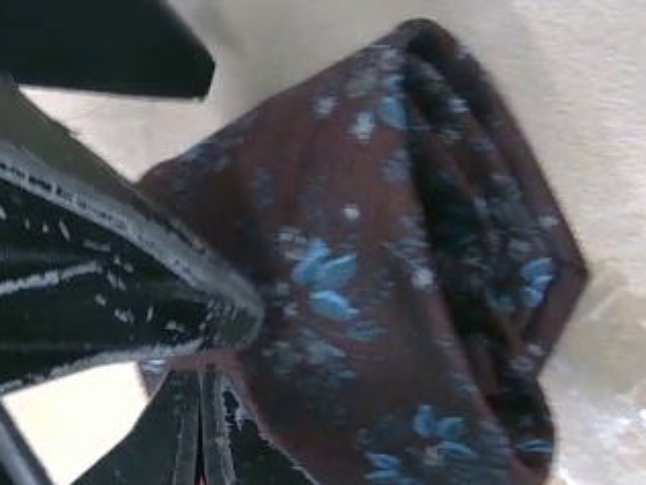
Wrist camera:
Work out how far the spot at [593, 115] is from the camera's viewpoint. (in centimeters) 18.1cm
closest to cam between the spot at [538, 205] and the spot at [93, 305]? the spot at [93, 305]
How far is the spot at [27, 166] from me, looking through this camera, in centimeters? 9.5cm
Estimate depth: the spot at [346, 109]. (in centimeters) 15.0cm
